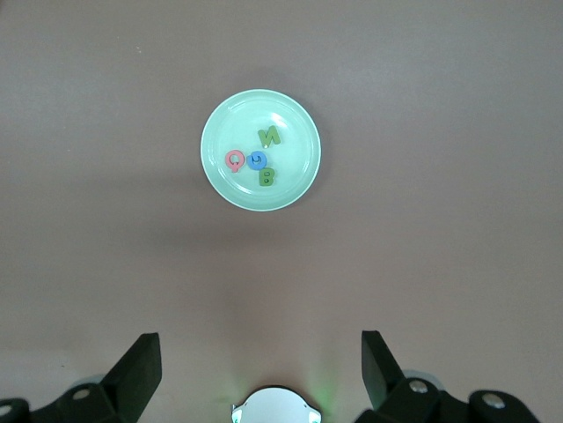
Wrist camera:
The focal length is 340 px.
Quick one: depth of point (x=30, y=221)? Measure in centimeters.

64.2 centimeters

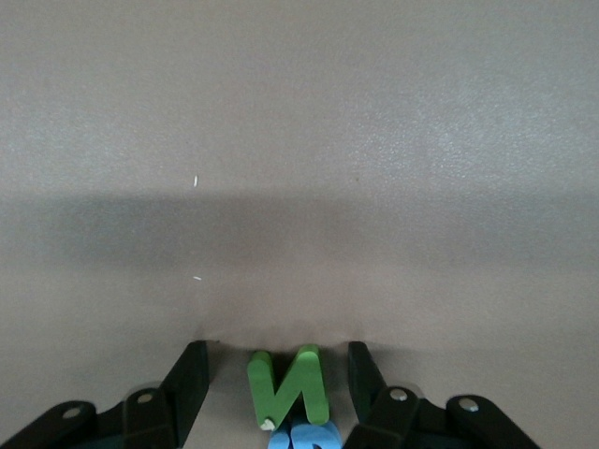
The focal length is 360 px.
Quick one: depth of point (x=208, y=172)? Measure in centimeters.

14.7 centimeters

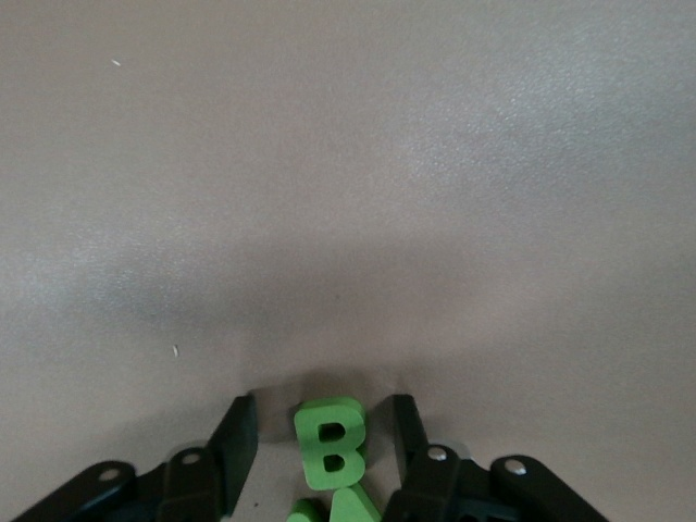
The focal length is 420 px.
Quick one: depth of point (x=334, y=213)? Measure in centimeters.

14.9 centimeters

